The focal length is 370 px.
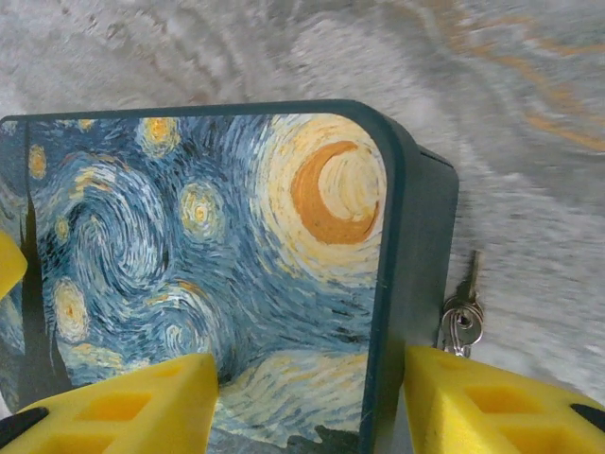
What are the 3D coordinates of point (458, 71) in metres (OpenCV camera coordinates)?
(0.054, -0.054, 0.127)

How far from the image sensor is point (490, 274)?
12.6 centimetres

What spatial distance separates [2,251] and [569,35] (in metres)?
0.180

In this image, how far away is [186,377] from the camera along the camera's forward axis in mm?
76

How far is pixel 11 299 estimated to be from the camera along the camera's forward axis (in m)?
0.148

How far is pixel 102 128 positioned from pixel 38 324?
0.276 ft

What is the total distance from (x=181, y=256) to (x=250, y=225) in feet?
0.082

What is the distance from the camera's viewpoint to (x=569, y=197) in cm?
11.3

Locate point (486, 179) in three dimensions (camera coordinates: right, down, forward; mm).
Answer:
(62, -16, 125)

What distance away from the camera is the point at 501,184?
123 millimetres

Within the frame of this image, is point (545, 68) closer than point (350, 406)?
No

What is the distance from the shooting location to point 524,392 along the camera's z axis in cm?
6.8

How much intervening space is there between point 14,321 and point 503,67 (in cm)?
20.6

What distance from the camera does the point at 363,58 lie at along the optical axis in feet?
0.475

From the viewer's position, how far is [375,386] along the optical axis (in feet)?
0.241

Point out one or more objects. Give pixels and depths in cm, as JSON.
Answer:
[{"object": "lid", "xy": [236, 255], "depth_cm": 8.9}, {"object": "key", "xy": [471, 279], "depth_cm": 13.0}]

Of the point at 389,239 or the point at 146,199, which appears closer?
the point at 389,239

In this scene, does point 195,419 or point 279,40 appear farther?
point 279,40
